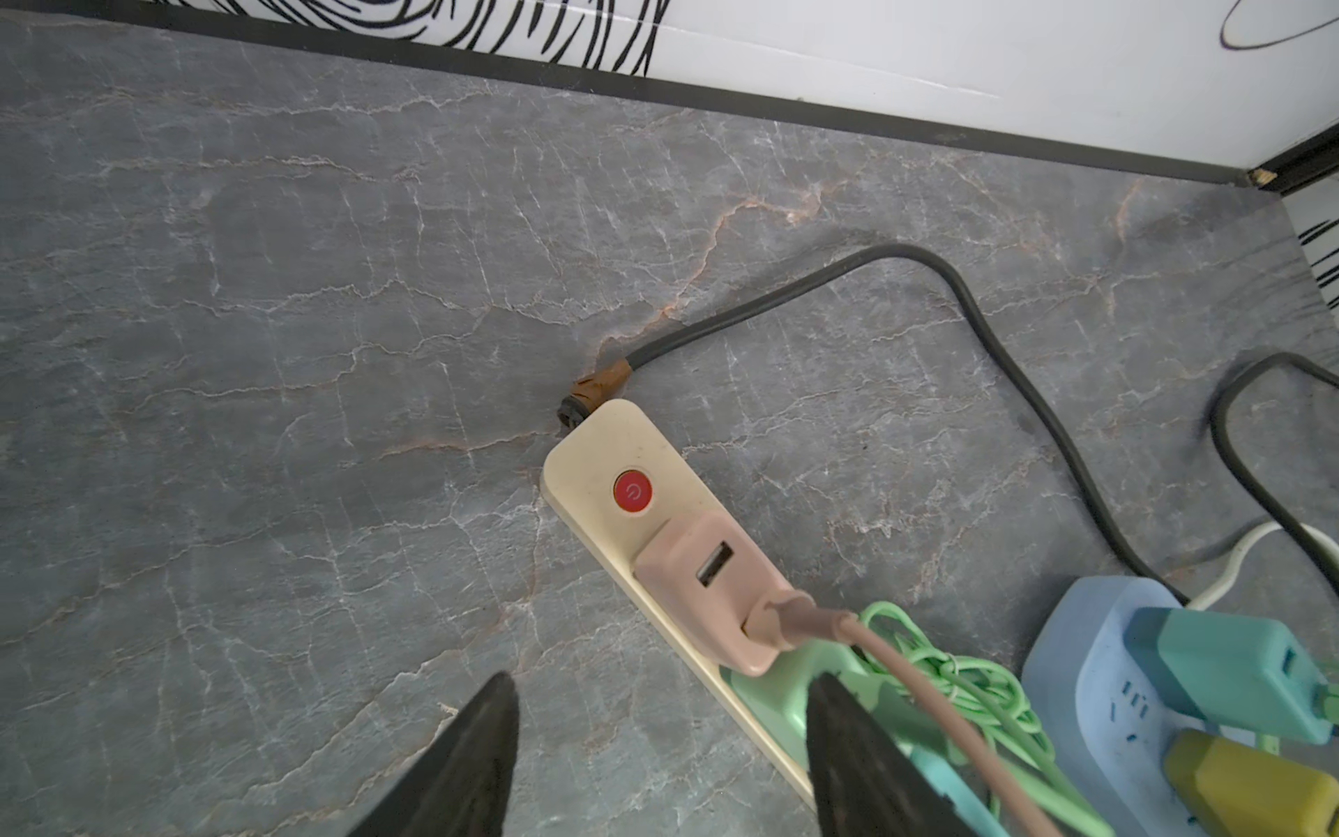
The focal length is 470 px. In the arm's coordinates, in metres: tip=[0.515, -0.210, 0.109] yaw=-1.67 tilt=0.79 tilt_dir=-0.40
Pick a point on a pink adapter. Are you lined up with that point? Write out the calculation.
Pink adapter: at (710, 586)
Going straight down, the gripper lands at: (593, 627)
Offset right in the picture ≈ 0.020 m
Offset up in the picture ≈ 0.017 m
Picture right, in the arm's axes = (cos(yaw), sin(yaw)) = (cos(-1.67), sin(-1.67)) = (-0.099, -0.995)
Picture up, in the arm's axes = (-sin(yaw), cos(yaw)) = (0.995, -0.099)
Move = offset right × picture right + offset up × picture up = 0.020 × (-0.099, -0.995) + 0.017 × (0.995, -0.099) = (0.015, -0.022) m
Target = tip + move = (0.515, -0.210) + (0.015, -0.022) = (0.530, -0.232) m
Length of the move = √(0.015² + (-0.022)²) = 0.027 m
Lined up (within 0.02 m)? 0.027 ≥ 0.02, so no
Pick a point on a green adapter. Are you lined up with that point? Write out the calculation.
Green adapter: at (782, 689)
Going straight down, the gripper lands at: (593, 627)
Offset right in the picture ≈ 0.040 m
Offset up in the picture ≈ -0.008 m
Picture right, in the arm's axes = (cos(yaw), sin(yaw)) = (cos(-1.67), sin(-1.67)) = (-0.099, -0.995)
Picture up, in the arm's axes = (-sin(yaw), cos(yaw)) = (0.995, -0.099)
Move = offset right × picture right + offset up × picture up = 0.040 × (-0.099, -0.995) + (-0.008) × (0.995, -0.099) = (-0.012, -0.039) m
Target = tip + move = (0.515, -0.210) + (-0.012, -0.039) = (0.503, -0.249) m
Length of the move = √((-0.012)² + (-0.039)²) = 0.041 m
Lined up (within 0.02 m)? 0.041 ≥ 0.02, so no
